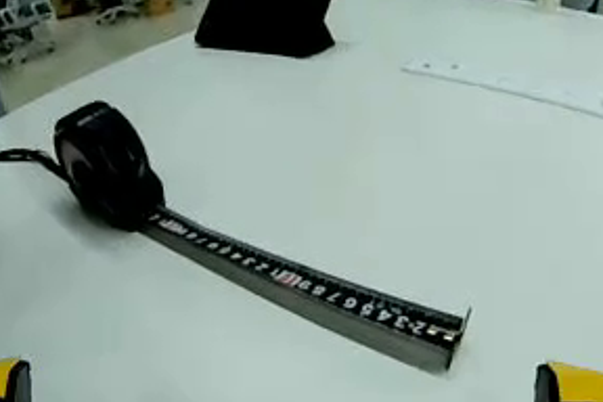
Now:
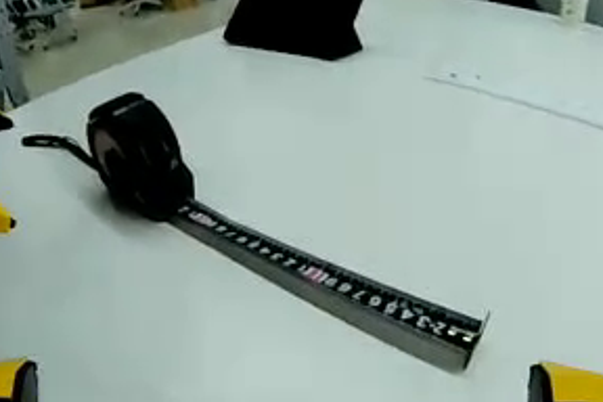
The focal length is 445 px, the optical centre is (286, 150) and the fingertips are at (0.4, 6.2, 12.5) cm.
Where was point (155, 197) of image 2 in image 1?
[123, 206]
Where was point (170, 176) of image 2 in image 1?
[138, 185]
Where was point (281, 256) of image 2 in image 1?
[253, 261]
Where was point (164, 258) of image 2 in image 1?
[136, 266]
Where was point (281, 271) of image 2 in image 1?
[253, 275]
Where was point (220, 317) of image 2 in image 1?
[195, 321]
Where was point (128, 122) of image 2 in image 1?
[93, 132]
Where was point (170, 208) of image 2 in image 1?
[140, 216]
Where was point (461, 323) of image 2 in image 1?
[442, 322]
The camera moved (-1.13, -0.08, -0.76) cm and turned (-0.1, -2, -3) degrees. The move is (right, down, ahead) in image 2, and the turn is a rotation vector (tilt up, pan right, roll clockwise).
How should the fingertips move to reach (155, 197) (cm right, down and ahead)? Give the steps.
Match in image 1: (123, 206)
Lens distortion: too large to triangulate
Depth by eye ≈ 31.5 cm
Right of the camera ≈ -9.6 cm
Down from the camera ≈ 3.5 cm
From the fingertips = (right, down, depth) - fingertips = (-9.6, 3.5, 31.5) - (0.4, 6.2, 12.5) = (-10.0, -2.7, 19.0) cm
Between the fingers? no
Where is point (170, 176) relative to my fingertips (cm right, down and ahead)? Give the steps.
Match in image 1: (138, 185)
Lens distortion: too large to triangulate
Depth by eye ≈ 31.8 cm
Right of the camera ≈ -8.5 cm
Down from the camera ≈ 2.0 cm
From the fingertips = (right, down, depth) - fingertips = (-8.5, 2.0, 31.8) - (0.4, 6.2, 12.5) = (-8.9, -4.2, 19.3) cm
Between the fingers? no
